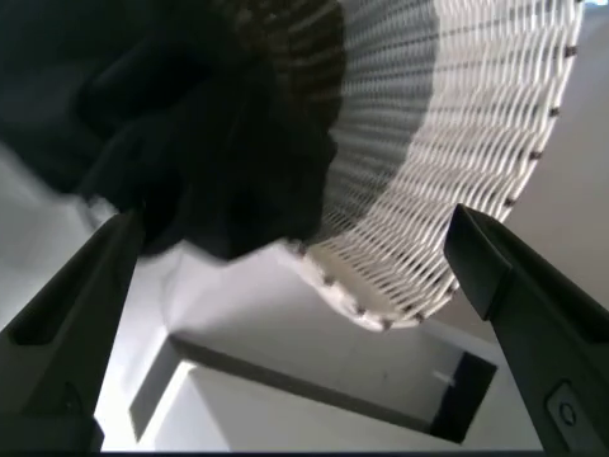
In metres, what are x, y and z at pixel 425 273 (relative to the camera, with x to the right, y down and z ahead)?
(0.103, 0.039, 0.363)

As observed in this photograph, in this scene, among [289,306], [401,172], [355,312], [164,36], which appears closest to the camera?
[164,36]

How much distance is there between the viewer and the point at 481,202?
36.1cm

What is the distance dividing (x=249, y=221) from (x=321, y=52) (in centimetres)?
43.9

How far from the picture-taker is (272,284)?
784 mm

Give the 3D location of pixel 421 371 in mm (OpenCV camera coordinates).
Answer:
(291, 356, 1050)

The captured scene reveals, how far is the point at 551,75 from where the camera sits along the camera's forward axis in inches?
13.52

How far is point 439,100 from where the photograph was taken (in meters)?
0.44

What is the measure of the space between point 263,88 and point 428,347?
99.6cm

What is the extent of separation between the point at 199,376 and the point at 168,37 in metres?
0.56

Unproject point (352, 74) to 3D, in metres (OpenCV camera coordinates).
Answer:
(0.063, -0.205, 0.553)

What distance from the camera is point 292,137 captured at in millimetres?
205

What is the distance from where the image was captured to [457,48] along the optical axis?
418 millimetres

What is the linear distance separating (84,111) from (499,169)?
323mm

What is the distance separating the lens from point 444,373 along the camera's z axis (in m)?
1.09

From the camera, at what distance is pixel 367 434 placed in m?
0.75

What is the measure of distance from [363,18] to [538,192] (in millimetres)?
624

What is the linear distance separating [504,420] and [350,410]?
38.6 cm

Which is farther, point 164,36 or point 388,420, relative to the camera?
point 388,420

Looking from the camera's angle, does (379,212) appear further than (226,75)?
Yes

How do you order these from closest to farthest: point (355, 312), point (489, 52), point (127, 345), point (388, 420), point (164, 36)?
point (164, 36), point (355, 312), point (489, 52), point (127, 345), point (388, 420)

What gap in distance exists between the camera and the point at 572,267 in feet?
2.74

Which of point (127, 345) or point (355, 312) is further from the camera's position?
point (127, 345)
